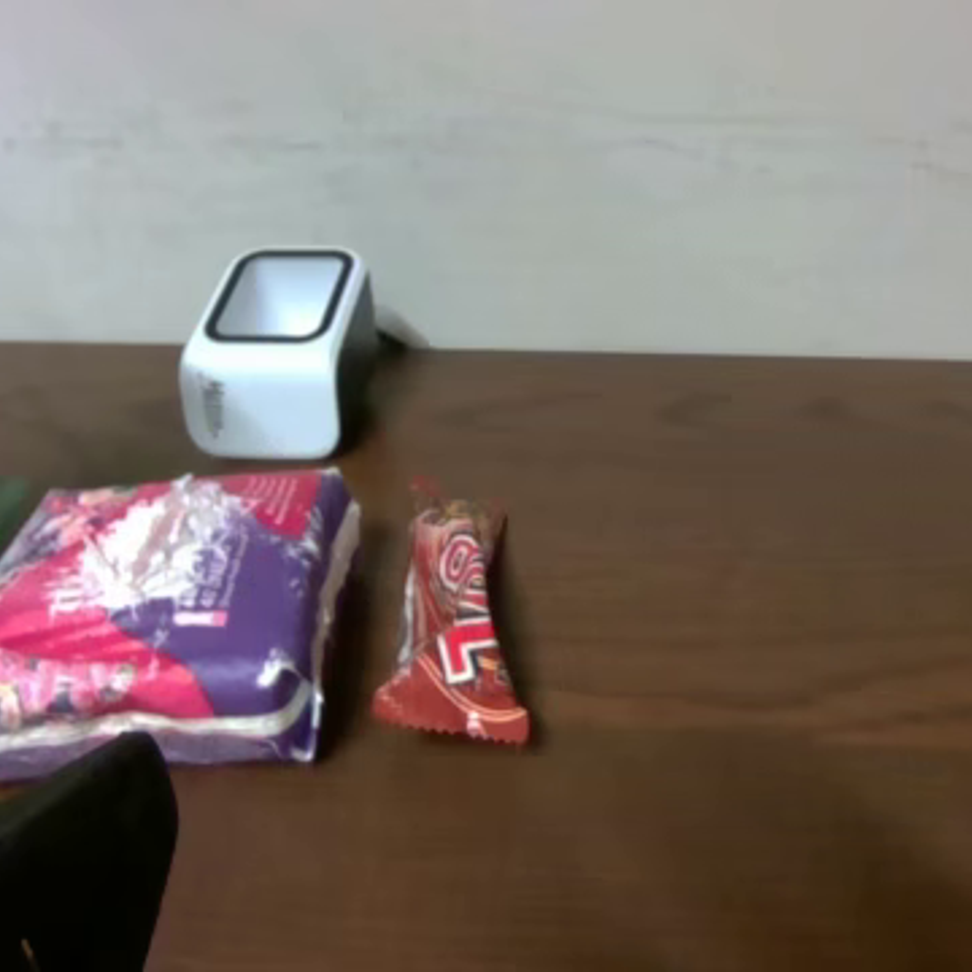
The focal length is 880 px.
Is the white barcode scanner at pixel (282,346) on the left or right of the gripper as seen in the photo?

left

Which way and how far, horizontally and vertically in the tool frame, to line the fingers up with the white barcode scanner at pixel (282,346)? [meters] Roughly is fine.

left 0.17 m, down 0.06 m

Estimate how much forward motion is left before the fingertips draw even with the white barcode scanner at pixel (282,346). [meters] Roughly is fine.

0.38 m

